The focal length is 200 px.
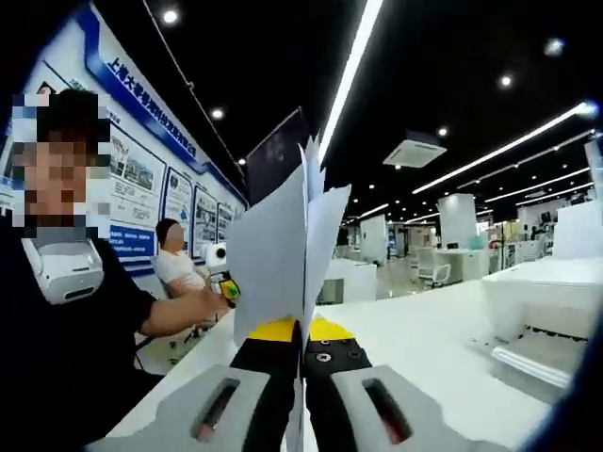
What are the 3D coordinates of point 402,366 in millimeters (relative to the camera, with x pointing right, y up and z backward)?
(183, -247, -257)

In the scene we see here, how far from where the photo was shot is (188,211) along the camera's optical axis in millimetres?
2461

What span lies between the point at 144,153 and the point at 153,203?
1.745 feet

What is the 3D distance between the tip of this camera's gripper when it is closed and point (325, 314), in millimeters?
525

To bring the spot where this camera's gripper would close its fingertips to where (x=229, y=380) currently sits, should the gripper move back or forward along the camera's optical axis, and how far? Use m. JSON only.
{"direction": "back", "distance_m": 0.080}

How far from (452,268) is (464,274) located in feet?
1.011

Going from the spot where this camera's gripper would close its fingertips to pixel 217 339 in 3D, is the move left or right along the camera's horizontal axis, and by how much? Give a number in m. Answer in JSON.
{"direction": "left", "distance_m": 0.212}

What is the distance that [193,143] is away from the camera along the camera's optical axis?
97.10 inches

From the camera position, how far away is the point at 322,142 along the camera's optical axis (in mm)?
2856

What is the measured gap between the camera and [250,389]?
0.044 m

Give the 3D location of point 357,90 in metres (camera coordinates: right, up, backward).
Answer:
(0.755, 1.843, -2.095)

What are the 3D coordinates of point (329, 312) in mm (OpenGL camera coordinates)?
(96, -281, -627)

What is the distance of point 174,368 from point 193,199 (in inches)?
110.84

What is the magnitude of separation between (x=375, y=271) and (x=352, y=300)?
16.21 inches

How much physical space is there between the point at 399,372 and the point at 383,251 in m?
2.399

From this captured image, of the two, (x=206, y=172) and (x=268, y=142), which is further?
(x=206, y=172)

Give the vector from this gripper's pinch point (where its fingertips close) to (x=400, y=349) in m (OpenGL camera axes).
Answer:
(0.197, -0.196, -0.192)

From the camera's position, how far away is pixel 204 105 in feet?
7.235

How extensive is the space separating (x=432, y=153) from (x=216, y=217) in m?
4.160

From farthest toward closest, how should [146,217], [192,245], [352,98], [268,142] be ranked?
[192,245] → [352,98] → [146,217] → [268,142]

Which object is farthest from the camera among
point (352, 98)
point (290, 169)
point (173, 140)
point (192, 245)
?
point (192, 245)

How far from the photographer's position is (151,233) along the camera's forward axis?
5.256 feet

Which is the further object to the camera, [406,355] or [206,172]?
[206,172]

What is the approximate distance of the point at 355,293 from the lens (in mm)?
2065

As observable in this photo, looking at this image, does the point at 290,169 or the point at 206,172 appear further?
the point at 206,172

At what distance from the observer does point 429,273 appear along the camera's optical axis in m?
2.722

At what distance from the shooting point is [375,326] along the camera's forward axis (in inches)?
18.56
